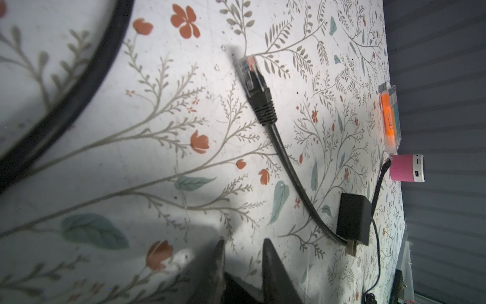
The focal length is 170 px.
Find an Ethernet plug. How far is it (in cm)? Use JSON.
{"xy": [254, 78], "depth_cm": 10.7}
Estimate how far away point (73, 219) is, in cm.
6.1
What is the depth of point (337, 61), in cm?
22.9
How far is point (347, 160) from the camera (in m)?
0.238
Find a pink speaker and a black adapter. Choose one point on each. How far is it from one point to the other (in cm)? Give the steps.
Pink speaker: pixel (406, 168), depth: about 40.0 cm
Black adapter: pixel (353, 220), depth: about 19.8 cm
Gap across the image: about 25.8 cm
Depth gap = 40.0 - 19.8 = 20.2 cm
Distance = sqrt(gap across the image^2 + depth gap^2) = sqrt(25.8^2 + 20.2^2) = 32.8 cm
